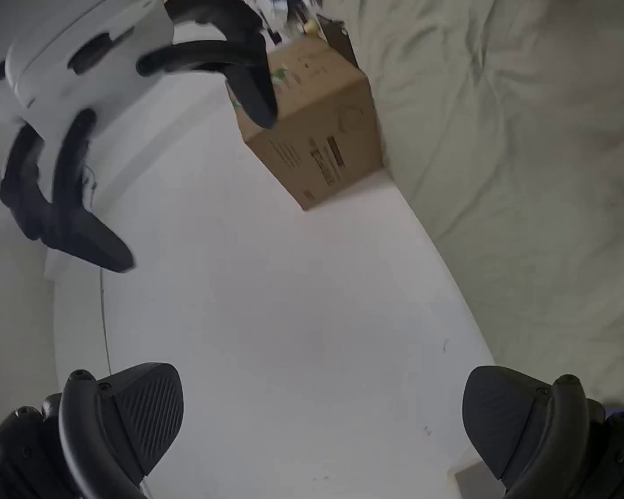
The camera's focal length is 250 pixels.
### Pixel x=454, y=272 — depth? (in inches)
36.7 inches.

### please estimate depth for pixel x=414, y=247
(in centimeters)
112.6 centimeters.

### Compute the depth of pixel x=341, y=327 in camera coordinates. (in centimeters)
114.5 centimeters.

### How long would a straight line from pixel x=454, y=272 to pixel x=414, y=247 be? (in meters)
0.244 meters.

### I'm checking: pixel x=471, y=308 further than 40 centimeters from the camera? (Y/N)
Y.

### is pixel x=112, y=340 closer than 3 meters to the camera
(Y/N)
Y.

